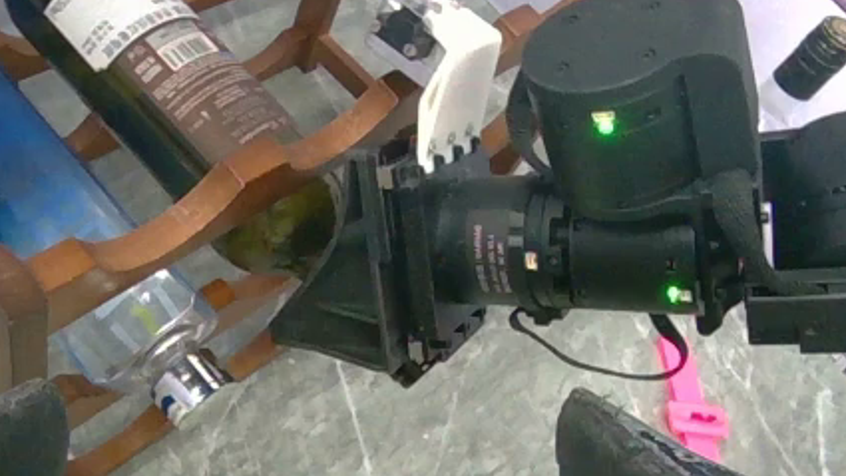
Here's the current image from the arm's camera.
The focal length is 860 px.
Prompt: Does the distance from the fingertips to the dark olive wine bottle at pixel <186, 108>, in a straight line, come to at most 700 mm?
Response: Yep.

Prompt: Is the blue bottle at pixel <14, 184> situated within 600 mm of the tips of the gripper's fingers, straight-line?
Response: Yep.

